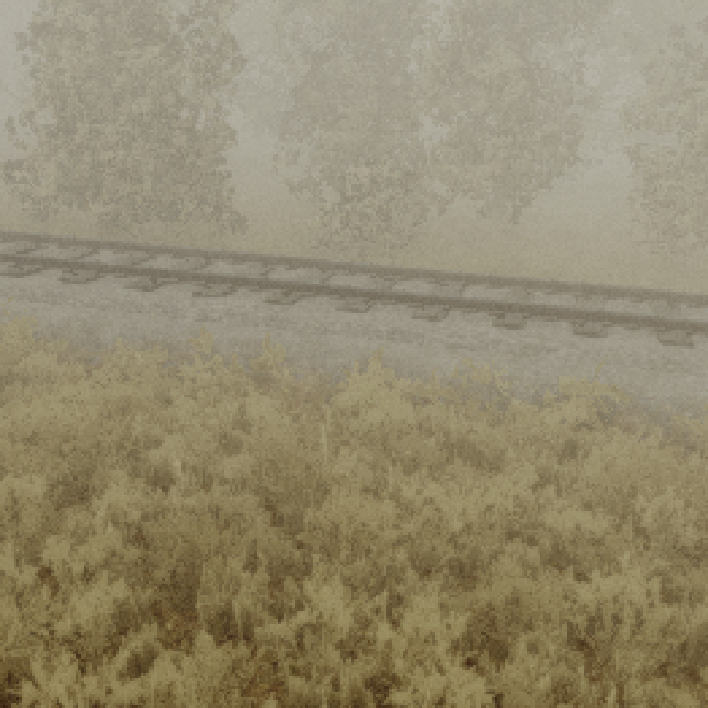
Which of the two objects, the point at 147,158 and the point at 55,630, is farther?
the point at 147,158

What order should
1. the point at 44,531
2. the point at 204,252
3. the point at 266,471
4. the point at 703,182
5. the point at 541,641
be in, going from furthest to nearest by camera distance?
the point at 703,182 > the point at 204,252 > the point at 266,471 > the point at 44,531 > the point at 541,641

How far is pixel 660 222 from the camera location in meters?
15.6

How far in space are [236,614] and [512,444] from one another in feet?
11.5

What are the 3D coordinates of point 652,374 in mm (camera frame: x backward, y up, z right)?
(-9510, -230, 3319)

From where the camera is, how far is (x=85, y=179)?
638 inches

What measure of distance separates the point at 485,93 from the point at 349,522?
12595 millimetres

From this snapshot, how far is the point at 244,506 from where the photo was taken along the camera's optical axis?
6753 millimetres

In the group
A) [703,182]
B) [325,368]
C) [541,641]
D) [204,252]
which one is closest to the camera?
[541,641]

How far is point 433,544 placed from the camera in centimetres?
650

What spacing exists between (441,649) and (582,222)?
1782 cm

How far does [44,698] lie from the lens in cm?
427

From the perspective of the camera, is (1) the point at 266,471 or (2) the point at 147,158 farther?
(2) the point at 147,158

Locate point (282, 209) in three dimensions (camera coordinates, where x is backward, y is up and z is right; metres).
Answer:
(-20.93, 3.47, -1.70)

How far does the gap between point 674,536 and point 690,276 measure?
10411 millimetres

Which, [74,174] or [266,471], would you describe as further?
[74,174]

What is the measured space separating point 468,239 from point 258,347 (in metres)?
9.37

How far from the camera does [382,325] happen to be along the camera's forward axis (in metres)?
10.6

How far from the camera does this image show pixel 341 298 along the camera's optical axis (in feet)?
37.5

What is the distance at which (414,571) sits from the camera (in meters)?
5.98

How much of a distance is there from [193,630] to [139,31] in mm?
14011

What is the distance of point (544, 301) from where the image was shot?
473 inches

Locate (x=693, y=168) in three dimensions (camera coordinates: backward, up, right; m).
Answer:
(-15.82, 3.40, 6.25)
